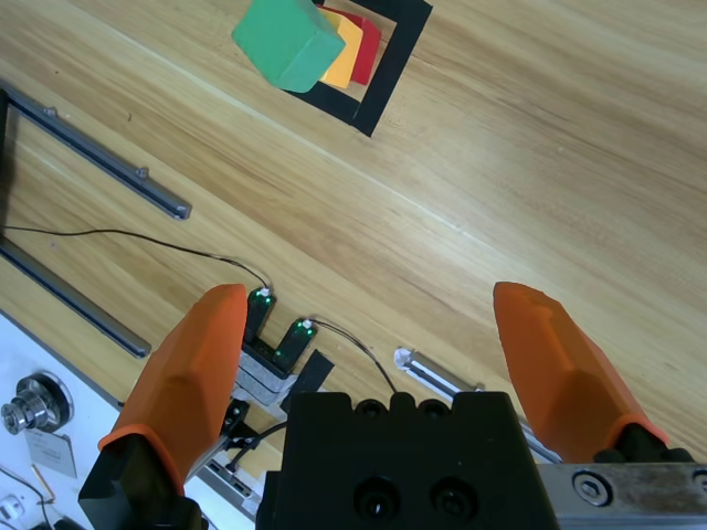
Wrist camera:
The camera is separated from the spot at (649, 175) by 28.9 cm.
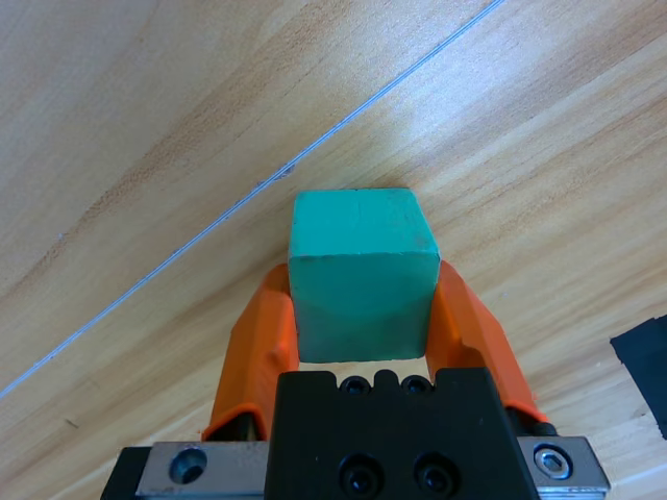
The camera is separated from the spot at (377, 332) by 12.0 cm.
